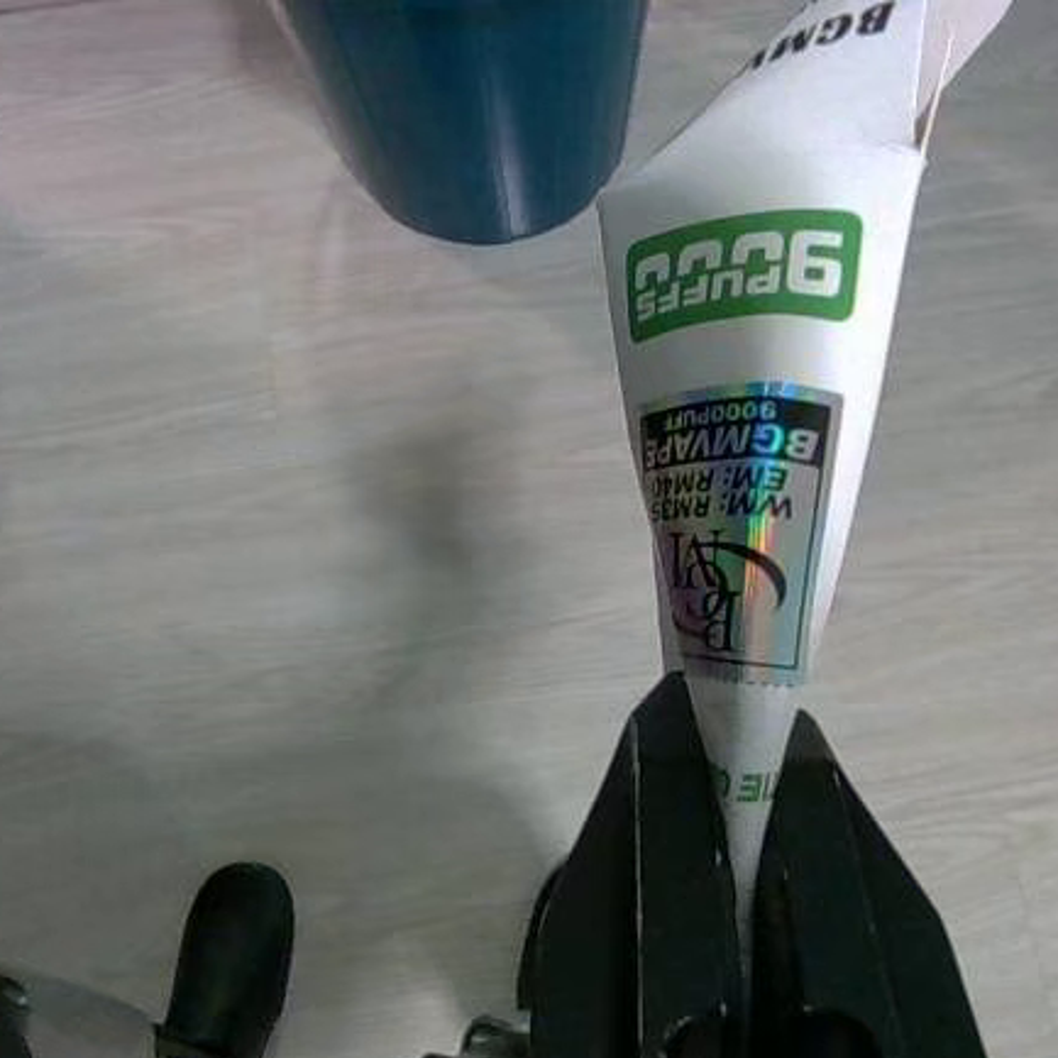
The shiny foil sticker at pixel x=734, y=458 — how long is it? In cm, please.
About 2 cm, I think.

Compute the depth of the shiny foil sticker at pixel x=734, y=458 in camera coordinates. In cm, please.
Maybe 7 cm.

